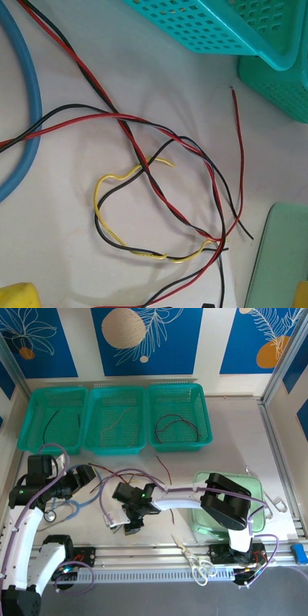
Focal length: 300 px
**Question:** Relative to the gripper, is the green pouch at pixel [306, 261] on the left?
A: No
B: Yes
**Answer:** A

**Question:** Quick one: fingertip distance to the blue tube at pixel [34, 102]?
A: 120 mm
B: 313 mm
C: 504 mm
D: 194 mm
**Answer:** D

**Question:** Tell me whether the jaws would still fall short of the green pouch at pixel [306, 261] once pushed 120 mm along their axis.
A: Yes
B: No
**Answer:** A

